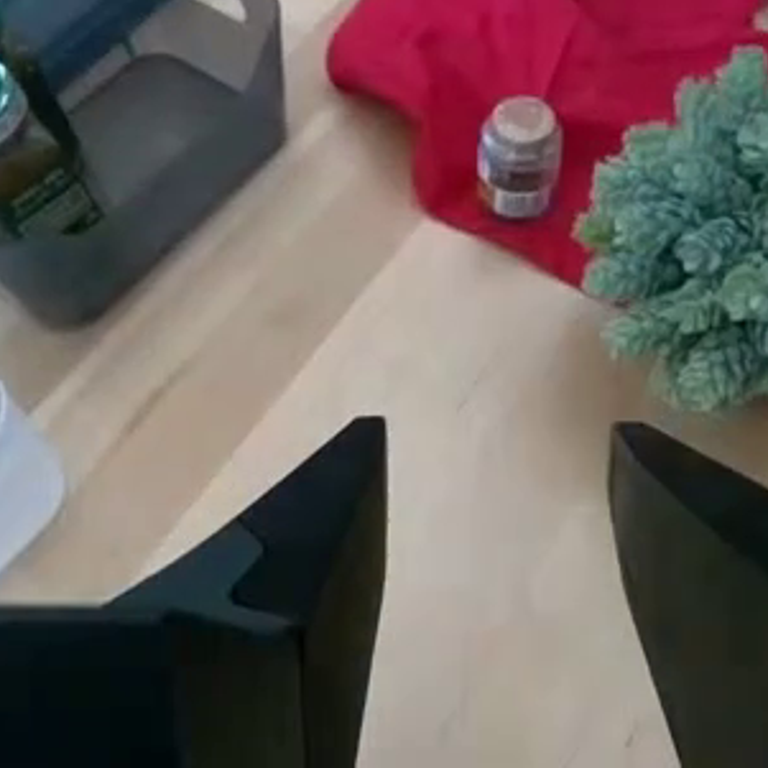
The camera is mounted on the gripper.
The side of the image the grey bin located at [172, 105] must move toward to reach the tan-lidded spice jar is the right.
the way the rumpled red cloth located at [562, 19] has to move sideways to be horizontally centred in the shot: left.
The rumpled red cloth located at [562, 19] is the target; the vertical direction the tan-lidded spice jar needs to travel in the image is up.
